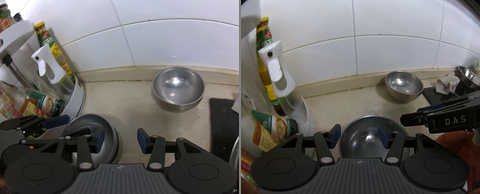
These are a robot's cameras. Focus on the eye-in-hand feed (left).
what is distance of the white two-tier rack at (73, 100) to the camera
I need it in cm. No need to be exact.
Close to 31 cm.

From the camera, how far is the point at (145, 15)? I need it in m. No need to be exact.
About 0.21 m from the camera.

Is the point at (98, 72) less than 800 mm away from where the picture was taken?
Yep.

